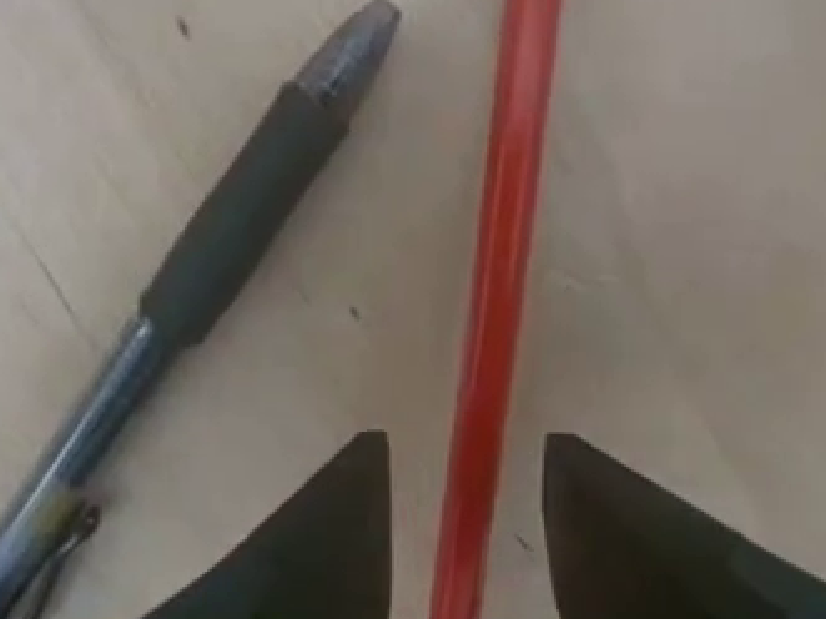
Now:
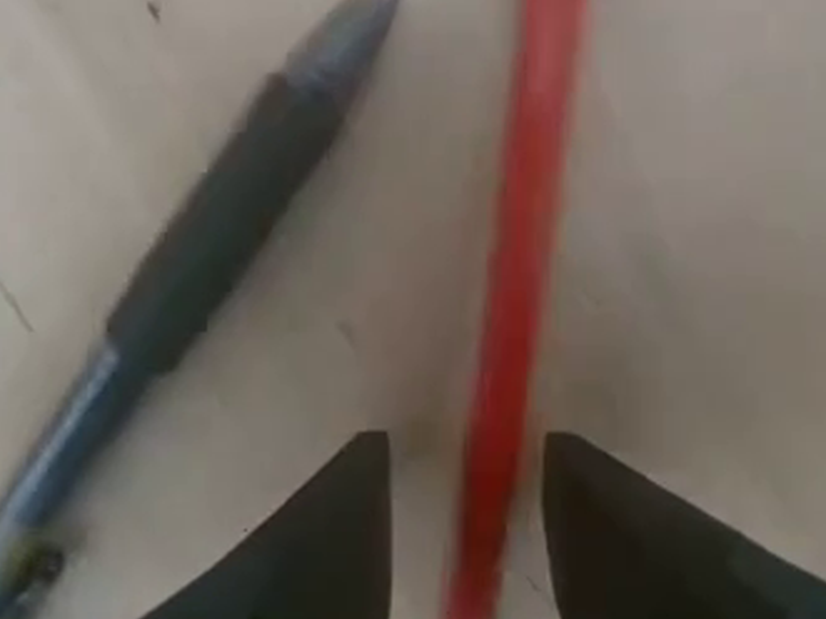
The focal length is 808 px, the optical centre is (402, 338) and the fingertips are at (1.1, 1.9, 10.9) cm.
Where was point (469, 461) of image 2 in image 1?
[461, 429]
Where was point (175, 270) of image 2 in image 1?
[202, 255]
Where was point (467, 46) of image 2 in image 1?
[457, 58]
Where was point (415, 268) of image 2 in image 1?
[413, 255]
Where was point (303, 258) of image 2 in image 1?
[314, 245]
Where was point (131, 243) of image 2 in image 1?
[161, 232]
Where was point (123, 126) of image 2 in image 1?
[155, 128]
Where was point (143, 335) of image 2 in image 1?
[173, 312]
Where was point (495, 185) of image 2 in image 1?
[481, 181]
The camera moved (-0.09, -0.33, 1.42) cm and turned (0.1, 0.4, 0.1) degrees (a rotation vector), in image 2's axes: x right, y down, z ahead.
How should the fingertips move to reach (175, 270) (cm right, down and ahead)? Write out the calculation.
In image 1: (202, 255)
Lens distortion: small
Corrected for the turn = (202, 255) rotated by (-0.1, -0.4, -0.1) degrees = (196, 257)
Parallax in x = 196 - 175 = 21 px
Pixels from centre = 196 - 402 = -206 px
Depth = (focal length × move right - pixels from centre × move ahead) / parallax = (808 × (-0.09) - (-206) × 1.42) / 21 = (-72.72 - (-292.52)) / 21 = 219.8 / 21 = 10.5 cm
Right of the camera = (x - centre x) × depth / focal length = (175 - 402) × 10.5 / 808 = -2.9 cm
Down from the camera = (y - centre y) × depth / focal length = (270 - 338) × 10.5 / 808 = -0.9 cm
Offset = (right, down, depth) - fingertips = (-2.9, -0.9, 10.5) - (1.1, 1.9, 10.9) = (-4.0, -2.8, -0.4) cm
Between the fingers? no
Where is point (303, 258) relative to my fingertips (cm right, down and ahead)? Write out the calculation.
In image 1: (314, 245)
Lens distortion: small, but the shift is too small to rely on once the turn is undone
Estimated depth ≈ 10.9 cm
Right of the camera = (x - centre x) × depth / focal length = (303 - 402) × 10.9 / 808 = -1.3 cm
Down from the camera = (y - centre y) × depth / focal length = (258 - 338) × 10.9 / 808 = -1.1 cm
Offset = (right, down, depth) - fingertips = (-1.3, -1.1, 10.9) - (1.1, 1.9, 10.9) = (-2.4, -3.0, 0.0) cm
Between the fingers? no
